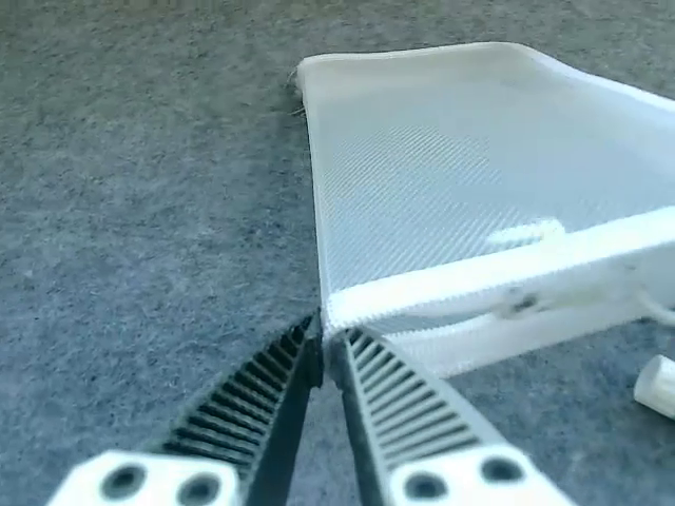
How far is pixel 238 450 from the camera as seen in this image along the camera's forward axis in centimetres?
8.3

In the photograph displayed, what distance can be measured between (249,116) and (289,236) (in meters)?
0.091

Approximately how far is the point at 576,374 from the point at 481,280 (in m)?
0.109

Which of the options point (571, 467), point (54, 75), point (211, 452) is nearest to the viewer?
point (211, 452)

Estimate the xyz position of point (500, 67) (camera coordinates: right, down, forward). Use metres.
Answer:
(0.092, -0.104, 0.268)

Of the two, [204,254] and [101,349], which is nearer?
[101,349]

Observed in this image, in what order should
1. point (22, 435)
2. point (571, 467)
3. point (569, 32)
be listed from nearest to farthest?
1. point (571, 467)
2. point (22, 435)
3. point (569, 32)

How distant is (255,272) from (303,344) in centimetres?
11.6

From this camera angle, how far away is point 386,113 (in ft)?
0.836

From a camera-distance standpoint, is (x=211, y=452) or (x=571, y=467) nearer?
(x=211, y=452)

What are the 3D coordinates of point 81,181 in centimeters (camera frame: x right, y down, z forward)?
(-14.3, -4.0, 26.8)

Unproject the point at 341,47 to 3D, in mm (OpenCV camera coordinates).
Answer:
(3, -132, 307)

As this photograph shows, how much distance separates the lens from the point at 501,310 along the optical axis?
113 mm

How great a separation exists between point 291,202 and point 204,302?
0.067 m

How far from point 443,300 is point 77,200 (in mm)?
228

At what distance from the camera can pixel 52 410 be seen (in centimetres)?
20.1

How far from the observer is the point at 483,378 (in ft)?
0.627

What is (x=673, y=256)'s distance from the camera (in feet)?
0.371

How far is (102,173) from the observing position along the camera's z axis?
27.0cm

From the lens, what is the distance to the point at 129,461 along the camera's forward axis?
0.076m

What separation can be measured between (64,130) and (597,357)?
0.311m

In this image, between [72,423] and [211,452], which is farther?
[72,423]

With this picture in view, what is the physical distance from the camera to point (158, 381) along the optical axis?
20.3 centimetres
